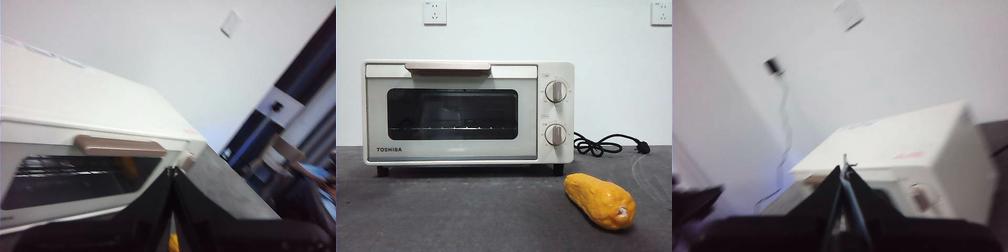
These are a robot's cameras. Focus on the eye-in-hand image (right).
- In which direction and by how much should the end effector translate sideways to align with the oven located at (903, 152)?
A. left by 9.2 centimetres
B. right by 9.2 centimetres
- B
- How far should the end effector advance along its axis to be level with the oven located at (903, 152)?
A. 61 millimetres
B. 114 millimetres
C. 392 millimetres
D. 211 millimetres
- D
